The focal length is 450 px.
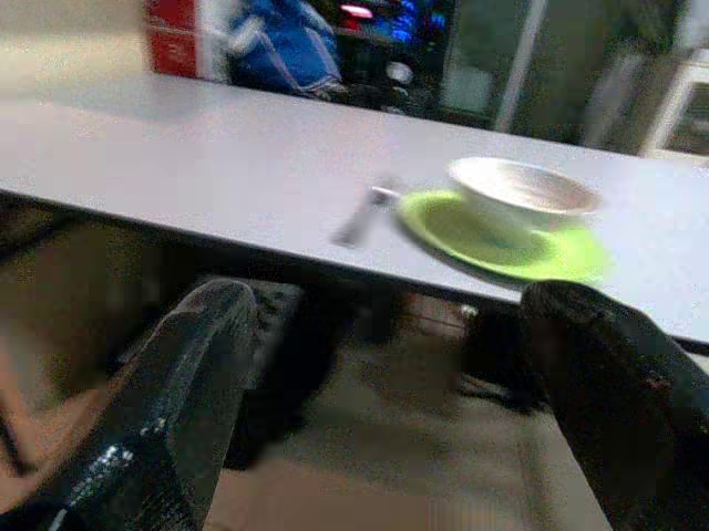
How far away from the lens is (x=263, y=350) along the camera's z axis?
0.905 m

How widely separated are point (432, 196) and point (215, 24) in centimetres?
79.7

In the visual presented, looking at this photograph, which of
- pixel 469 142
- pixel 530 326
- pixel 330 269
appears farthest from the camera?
pixel 469 142

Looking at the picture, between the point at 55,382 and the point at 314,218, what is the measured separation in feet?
2.793

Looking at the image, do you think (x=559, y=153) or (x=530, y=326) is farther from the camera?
(x=559, y=153)

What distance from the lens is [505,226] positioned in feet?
1.376

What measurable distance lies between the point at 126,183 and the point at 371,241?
270 mm

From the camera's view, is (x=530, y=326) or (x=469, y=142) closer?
(x=530, y=326)

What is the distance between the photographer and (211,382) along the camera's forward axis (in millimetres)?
71

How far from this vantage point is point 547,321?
89 mm

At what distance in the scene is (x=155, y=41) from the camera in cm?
102.7

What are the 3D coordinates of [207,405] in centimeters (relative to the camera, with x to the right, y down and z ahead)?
(-2.3, 2.3, 7.0)

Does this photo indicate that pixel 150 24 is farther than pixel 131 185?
Yes

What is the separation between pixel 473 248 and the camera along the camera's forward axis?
432 millimetres

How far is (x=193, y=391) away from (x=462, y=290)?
327 millimetres

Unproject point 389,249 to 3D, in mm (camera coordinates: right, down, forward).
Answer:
(32, -11, 418)

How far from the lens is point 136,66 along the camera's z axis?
1022 millimetres

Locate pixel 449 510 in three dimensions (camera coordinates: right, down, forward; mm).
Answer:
(185, 491, 879)

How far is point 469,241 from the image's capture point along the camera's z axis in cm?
44.5

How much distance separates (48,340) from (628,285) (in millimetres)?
1038

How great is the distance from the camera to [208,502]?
0.239 feet

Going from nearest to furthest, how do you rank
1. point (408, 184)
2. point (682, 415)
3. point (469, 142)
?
point (682, 415)
point (408, 184)
point (469, 142)

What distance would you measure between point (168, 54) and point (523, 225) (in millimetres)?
964
